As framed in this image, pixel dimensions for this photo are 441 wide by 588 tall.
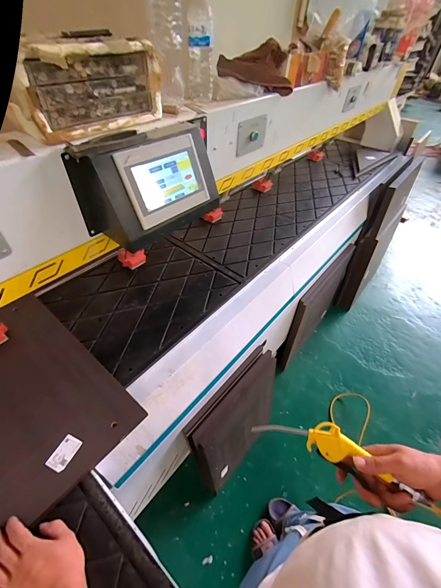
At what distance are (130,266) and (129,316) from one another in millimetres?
227

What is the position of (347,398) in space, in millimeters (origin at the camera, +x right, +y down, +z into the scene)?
(715, 586, 1542)

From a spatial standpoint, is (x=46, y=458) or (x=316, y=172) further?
(x=316, y=172)

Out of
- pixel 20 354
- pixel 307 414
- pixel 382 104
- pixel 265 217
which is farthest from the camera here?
pixel 382 104

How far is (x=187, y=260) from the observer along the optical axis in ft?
3.363

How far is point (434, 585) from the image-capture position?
0.213 metres

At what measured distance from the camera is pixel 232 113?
0.759 metres

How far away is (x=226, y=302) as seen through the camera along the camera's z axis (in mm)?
894

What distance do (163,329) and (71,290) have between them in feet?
1.157

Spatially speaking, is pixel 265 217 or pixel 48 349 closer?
pixel 48 349

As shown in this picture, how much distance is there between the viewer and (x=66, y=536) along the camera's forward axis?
459 millimetres

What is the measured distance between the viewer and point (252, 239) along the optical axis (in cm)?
113.3

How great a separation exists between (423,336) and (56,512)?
2.162 m

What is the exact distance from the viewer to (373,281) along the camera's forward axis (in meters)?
2.194

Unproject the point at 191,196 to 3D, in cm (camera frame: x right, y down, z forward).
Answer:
(-6.9, -23.0, 64.6)

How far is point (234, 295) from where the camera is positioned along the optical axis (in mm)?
912

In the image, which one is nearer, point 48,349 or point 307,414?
point 48,349

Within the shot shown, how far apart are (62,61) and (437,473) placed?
84.1 cm

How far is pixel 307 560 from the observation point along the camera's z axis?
0.331m

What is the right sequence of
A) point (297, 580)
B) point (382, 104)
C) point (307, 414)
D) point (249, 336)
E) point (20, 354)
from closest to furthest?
point (297, 580)
point (20, 354)
point (249, 336)
point (307, 414)
point (382, 104)

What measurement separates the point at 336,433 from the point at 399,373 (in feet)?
4.971

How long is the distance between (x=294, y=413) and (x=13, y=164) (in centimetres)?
152.3

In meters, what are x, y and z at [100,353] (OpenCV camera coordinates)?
(-0.325, 0.159, 0.742)
